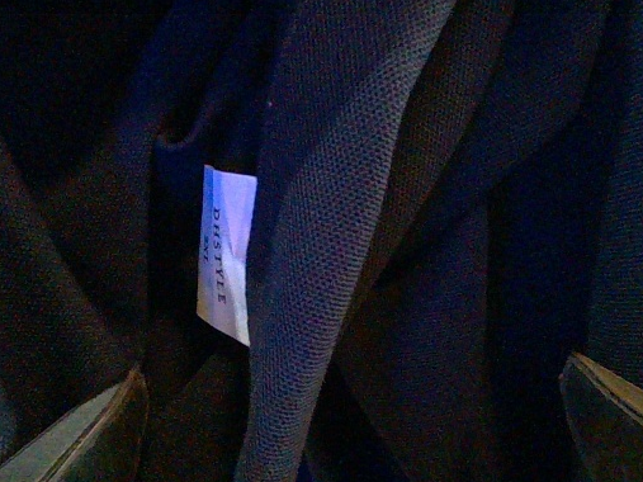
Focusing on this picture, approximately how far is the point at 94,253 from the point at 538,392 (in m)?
0.107

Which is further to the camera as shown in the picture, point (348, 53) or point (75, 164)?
point (75, 164)

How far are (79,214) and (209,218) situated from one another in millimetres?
31

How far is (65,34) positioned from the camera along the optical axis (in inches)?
4.29

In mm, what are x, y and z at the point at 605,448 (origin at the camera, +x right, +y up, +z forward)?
(49, -36, 88)

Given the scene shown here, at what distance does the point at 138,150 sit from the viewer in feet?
0.388

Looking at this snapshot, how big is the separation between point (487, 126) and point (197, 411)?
8.8 centimetres

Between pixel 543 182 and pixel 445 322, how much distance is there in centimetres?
3.8

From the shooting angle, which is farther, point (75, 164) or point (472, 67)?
point (75, 164)

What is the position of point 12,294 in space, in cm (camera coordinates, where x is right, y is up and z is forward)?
(-5.6, -1.0, 8.8)

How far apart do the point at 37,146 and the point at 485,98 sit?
3.77 inches

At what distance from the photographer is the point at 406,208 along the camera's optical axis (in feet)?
0.312

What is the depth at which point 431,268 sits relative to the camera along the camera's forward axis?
12.0 centimetres

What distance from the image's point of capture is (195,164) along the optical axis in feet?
0.391

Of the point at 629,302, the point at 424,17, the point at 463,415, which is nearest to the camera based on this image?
the point at 424,17

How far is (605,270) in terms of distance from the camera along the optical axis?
0.104 meters

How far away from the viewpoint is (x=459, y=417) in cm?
12.1

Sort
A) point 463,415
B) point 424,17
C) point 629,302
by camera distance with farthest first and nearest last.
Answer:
1. point 463,415
2. point 629,302
3. point 424,17

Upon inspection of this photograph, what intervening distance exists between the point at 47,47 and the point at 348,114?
0.236 ft

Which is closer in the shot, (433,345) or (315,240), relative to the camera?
(315,240)

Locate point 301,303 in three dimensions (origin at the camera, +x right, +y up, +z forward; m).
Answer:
(-0.003, -0.010, 0.081)

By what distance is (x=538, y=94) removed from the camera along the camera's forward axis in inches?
4.04

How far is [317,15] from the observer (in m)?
0.084
